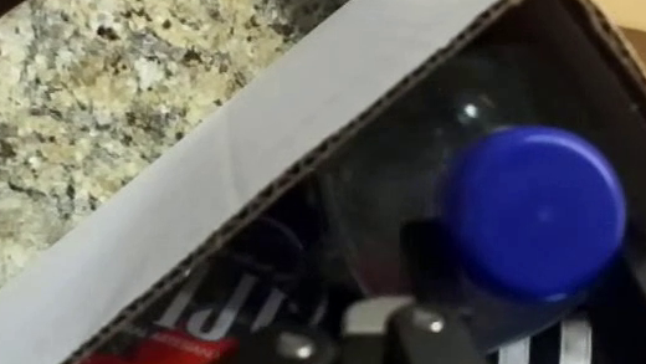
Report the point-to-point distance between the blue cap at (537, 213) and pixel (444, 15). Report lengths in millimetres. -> 61
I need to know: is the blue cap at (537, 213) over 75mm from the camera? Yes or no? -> yes
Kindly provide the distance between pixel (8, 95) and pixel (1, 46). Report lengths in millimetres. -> 21
